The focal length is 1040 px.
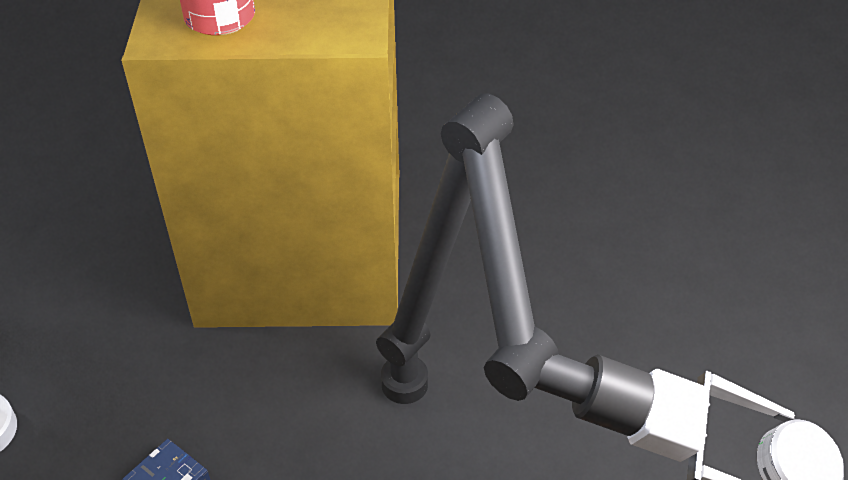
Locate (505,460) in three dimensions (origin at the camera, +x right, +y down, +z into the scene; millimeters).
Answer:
(113, 305, 1436)

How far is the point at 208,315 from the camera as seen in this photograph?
1576mm

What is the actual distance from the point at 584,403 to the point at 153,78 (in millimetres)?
637

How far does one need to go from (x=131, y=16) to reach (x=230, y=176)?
94.5 cm

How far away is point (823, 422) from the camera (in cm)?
147.5

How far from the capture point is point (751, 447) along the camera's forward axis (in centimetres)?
144.8

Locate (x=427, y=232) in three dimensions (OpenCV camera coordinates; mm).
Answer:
(4, -9, 1210)

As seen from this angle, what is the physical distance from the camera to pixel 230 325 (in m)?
1.59

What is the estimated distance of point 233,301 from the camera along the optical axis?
1.55 m

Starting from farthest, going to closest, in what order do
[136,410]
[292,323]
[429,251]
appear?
[292,323] → [136,410] → [429,251]

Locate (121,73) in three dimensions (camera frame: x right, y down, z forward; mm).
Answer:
(-589, -324, 2025)

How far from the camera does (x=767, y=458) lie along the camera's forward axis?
3.479 feet

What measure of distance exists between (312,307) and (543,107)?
2.135ft

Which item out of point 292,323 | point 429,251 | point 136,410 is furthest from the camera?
point 292,323

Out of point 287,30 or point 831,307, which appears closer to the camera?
point 287,30

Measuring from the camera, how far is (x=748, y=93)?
6.475ft

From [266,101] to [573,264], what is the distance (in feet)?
2.08

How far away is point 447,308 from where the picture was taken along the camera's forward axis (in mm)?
1620

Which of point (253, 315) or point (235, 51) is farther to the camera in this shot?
point (253, 315)

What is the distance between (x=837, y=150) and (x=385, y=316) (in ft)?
2.93

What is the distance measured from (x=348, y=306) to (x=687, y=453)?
0.66m

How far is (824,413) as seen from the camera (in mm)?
1485
